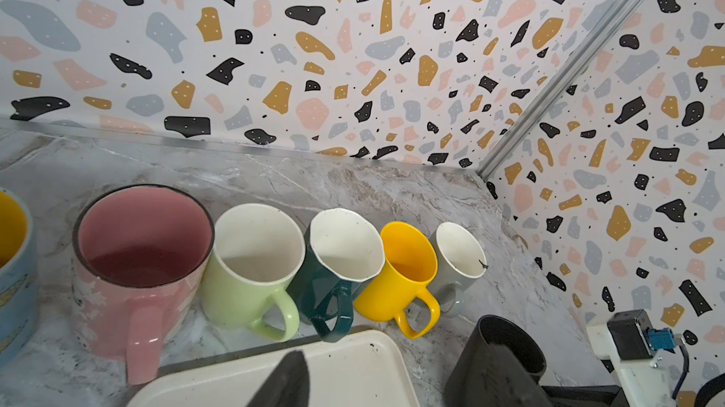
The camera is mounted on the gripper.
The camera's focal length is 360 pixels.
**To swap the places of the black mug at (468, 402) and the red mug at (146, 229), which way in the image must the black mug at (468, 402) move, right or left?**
left

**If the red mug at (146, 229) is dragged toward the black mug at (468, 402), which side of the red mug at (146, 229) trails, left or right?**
left

